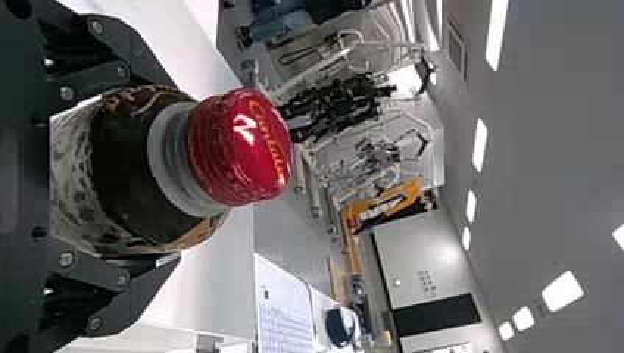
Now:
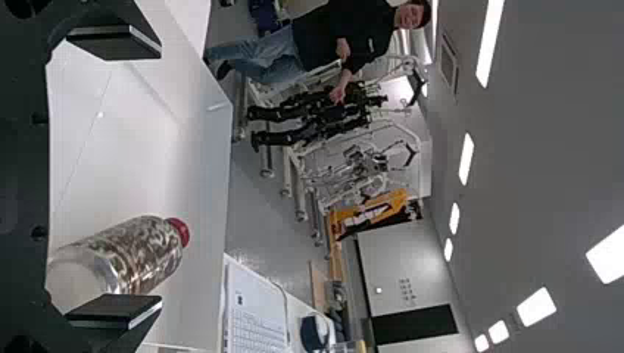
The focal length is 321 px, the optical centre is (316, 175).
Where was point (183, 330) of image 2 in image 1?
[220, 320]
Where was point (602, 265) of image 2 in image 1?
out of view
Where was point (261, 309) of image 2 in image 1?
[286, 303]
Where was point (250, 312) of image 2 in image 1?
[277, 306]
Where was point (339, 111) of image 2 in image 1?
[348, 104]
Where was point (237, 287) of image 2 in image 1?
[263, 282]
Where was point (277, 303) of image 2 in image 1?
[302, 297]
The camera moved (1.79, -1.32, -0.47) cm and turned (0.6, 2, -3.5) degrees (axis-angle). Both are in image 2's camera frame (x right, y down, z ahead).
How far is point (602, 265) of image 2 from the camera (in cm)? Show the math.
Match in image 1: out of view, so can't triangulate
Estimated depth: about 253.5 cm
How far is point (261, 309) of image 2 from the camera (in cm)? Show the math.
Match in image 1: (286, 303)
Lens distortion: small
Corrected for the turn = (286, 303) rotated by (-0.6, -2, 3.5) degrees = (267, 305)
Shift in x = 267 - 261 = 6 px, too small to triangulate
Estimated depth: about 86.4 cm
